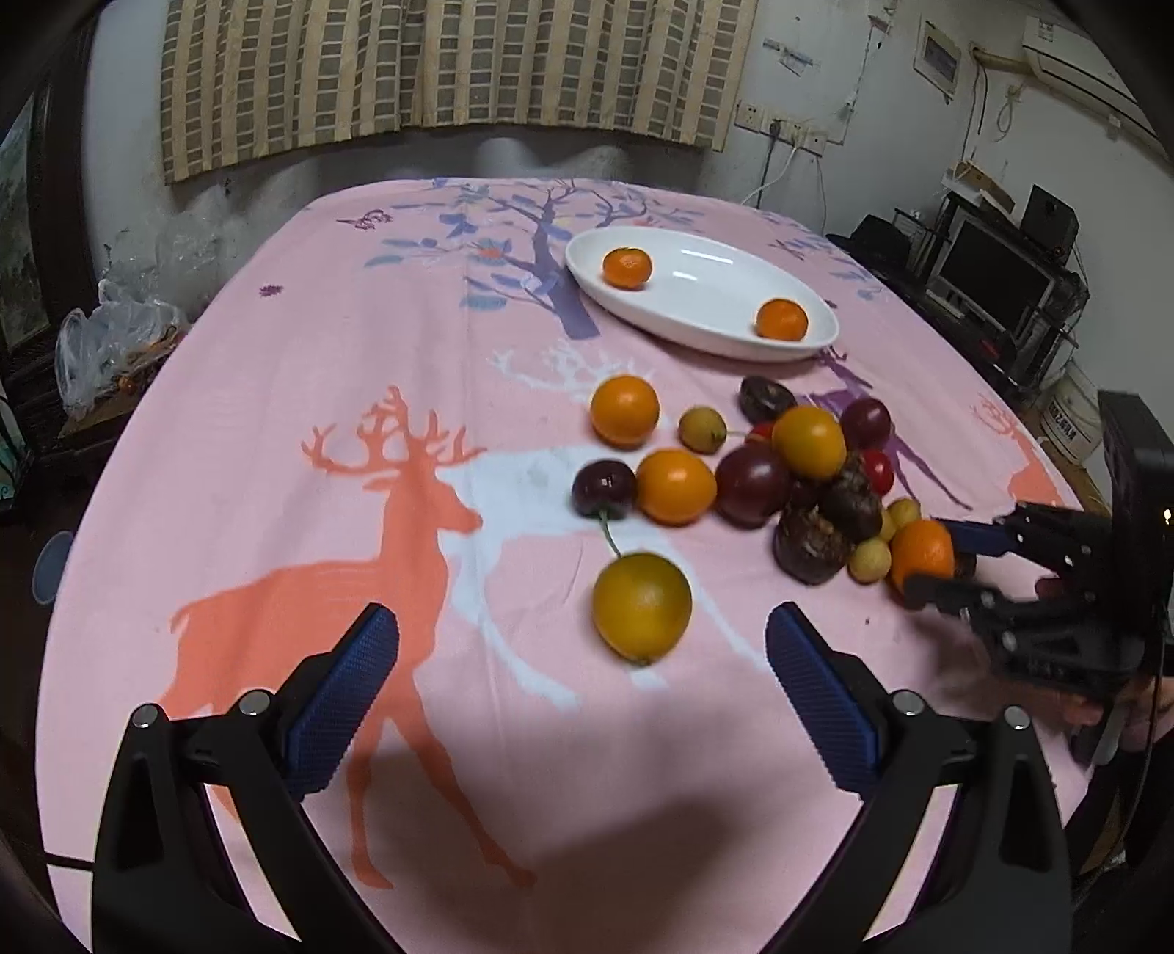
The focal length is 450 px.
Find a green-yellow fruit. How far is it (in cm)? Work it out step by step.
Pixel: (642, 601)
Edges: (604, 568), (677, 641)
Apparent span = √((677 - 604)² + (641 - 568)²) = 103 px
Actual span ≈ 3.8 cm
Distance from the camera = focal length · actual span / apparent span = 450 · 3.8 / 103 = 16.6 cm
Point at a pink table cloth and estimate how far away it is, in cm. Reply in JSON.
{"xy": [368, 422], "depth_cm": 22.5}
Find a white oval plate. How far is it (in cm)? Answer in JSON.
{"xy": [703, 296], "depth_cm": 39.1}
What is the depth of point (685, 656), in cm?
16.9
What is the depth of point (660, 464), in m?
0.202
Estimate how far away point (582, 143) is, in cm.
90.4
